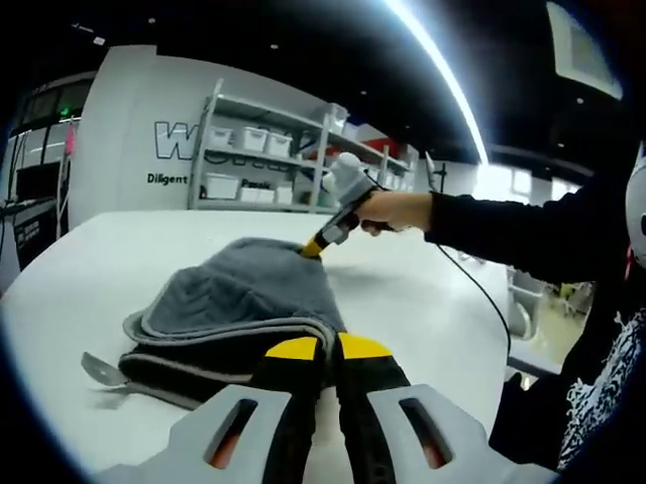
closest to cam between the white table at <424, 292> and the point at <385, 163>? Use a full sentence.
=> Of the white table at <424, 292> and the point at <385, 163>, nearest the camera position is the white table at <424, 292>.
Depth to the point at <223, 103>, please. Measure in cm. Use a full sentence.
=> The point at <223, 103> appears at a camera distance of 177.4 centimeters.
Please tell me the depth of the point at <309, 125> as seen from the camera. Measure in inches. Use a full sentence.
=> Along the camera's viewing axis, the point at <309, 125> is 101.5 inches out.
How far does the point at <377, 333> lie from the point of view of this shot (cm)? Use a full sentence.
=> Along the camera's viewing axis, the point at <377, 333> is 22.3 centimeters out.
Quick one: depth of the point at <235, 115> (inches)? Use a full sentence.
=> The estimated depth of the point at <235, 115> from the camera is 87.3 inches.
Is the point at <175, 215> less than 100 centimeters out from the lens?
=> Yes.
